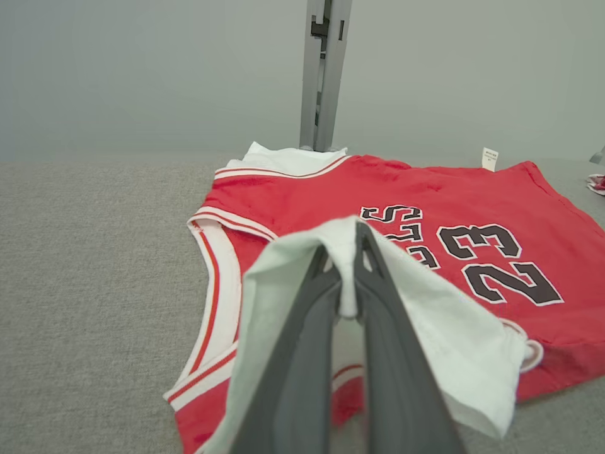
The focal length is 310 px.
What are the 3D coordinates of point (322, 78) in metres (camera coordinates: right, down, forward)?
(0.042, -0.310, 0.627)

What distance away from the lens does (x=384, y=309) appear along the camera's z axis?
7.1 cm

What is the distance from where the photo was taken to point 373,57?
0.61 m

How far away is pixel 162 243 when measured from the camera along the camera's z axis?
25.6 centimetres

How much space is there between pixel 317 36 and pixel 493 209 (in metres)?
0.47

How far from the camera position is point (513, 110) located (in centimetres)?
73.9

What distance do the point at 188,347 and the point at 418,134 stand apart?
72.0 centimetres

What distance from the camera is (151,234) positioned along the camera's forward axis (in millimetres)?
264

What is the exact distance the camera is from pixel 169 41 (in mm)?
538

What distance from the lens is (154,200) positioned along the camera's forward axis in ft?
0.98

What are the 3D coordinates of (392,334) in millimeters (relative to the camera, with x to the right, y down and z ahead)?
(20, 24, 66)

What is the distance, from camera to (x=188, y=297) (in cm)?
21.8

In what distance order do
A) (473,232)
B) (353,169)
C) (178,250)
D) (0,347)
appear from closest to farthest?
(0,347) → (178,250) → (473,232) → (353,169)

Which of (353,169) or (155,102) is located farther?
(155,102)

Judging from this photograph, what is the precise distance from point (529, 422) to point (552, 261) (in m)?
0.16

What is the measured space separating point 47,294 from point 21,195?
5.63 inches

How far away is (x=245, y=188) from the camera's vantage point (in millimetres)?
304

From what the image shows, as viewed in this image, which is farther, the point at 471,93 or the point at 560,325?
the point at 471,93

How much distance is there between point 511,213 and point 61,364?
39.6cm

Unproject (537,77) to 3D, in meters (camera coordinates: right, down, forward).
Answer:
(0.594, -0.381, 0.690)

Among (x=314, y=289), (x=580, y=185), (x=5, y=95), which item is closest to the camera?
(x=314, y=289)

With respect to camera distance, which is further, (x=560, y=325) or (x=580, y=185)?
(x=580, y=185)

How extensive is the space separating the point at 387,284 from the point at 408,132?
0.74 m
